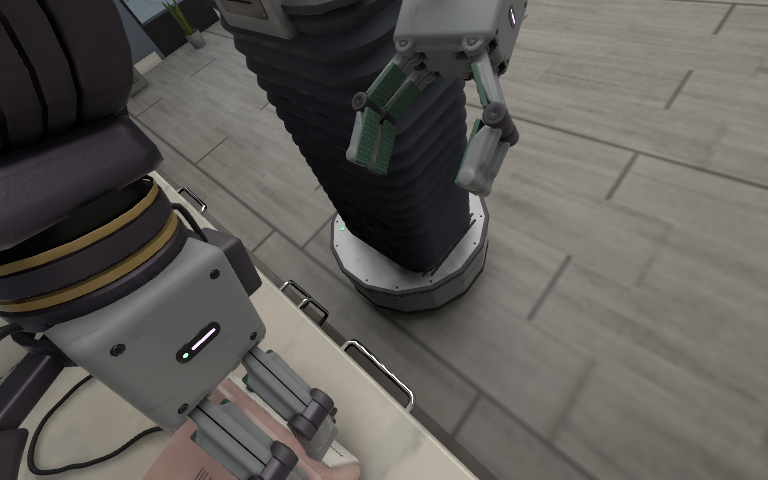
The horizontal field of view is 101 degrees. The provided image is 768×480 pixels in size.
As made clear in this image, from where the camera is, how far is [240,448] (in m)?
0.145

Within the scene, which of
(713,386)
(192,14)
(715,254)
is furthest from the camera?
(192,14)

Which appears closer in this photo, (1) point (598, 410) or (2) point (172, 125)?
(1) point (598, 410)

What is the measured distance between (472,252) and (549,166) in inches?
28.60

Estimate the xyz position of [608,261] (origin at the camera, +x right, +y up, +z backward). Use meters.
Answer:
(0.826, -0.079, -1.163)

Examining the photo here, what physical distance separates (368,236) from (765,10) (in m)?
2.373

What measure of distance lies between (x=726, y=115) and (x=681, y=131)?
0.192 meters

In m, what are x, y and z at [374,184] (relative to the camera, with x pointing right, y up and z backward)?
(-0.021, 0.122, -0.693)

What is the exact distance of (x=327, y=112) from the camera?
582 millimetres

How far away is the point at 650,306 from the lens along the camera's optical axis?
105.5 cm

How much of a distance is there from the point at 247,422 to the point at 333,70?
1.562 feet

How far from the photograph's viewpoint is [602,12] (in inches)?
76.09

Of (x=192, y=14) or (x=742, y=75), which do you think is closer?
(x=742, y=75)

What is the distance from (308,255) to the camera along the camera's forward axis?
4.984 feet

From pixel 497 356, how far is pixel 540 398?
170mm

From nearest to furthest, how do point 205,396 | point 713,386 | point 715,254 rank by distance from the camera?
1. point 205,396
2. point 713,386
3. point 715,254

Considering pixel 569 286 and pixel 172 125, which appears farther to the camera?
pixel 172 125

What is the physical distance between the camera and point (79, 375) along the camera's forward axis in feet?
1.374

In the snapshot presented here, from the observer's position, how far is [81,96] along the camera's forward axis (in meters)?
0.097

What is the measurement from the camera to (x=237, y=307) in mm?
142

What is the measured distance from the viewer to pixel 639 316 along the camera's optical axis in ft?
3.437

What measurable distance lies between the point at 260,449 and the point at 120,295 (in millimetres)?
95

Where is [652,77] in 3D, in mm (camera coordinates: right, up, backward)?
(1331, 805, -1567)
